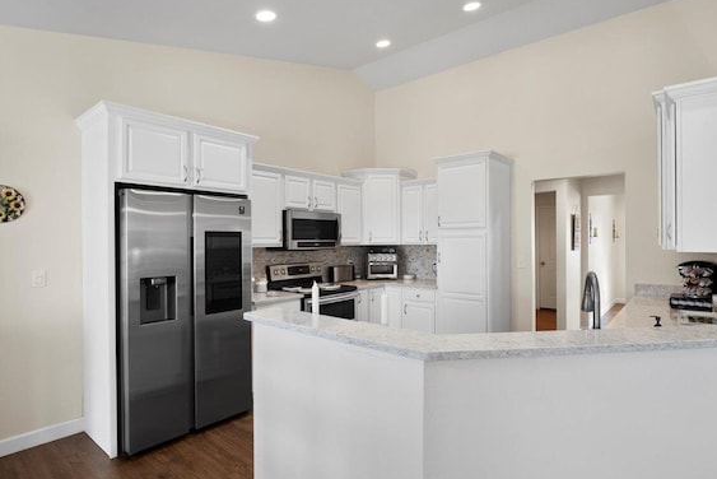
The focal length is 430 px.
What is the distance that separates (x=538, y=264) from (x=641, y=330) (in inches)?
266

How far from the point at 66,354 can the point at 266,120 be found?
2.78 m

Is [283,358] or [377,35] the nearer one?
[283,358]

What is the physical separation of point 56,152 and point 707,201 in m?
4.04

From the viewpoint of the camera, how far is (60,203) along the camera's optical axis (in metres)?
3.22

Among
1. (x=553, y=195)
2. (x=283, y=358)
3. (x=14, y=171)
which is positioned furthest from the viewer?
(x=553, y=195)

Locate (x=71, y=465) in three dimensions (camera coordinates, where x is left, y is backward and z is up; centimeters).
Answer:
(182, -284, -144)

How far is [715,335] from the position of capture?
1474 millimetres

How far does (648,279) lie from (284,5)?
12.7ft

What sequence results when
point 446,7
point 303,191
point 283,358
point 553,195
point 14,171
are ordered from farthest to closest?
point 553,195, point 303,191, point 446,7, point 14,171, point 283,358

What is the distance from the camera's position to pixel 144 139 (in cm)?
303

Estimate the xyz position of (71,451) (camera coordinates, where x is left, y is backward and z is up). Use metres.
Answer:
(1.94, -3.02, -1.44)

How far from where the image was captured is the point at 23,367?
309 cm

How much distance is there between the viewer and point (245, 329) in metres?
3.54

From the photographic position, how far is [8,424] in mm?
3040

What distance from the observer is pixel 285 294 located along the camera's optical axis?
4.17 m

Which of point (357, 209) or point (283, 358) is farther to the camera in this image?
point (357, 209)

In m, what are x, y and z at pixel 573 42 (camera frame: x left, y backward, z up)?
(-2.11, -4.19, 1.93)

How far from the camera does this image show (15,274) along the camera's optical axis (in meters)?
3.05

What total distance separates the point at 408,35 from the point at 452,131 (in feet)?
4.27

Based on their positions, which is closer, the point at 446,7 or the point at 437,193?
the point at 446,7

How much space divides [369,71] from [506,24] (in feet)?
5.96

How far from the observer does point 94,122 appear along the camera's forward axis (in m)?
3.06
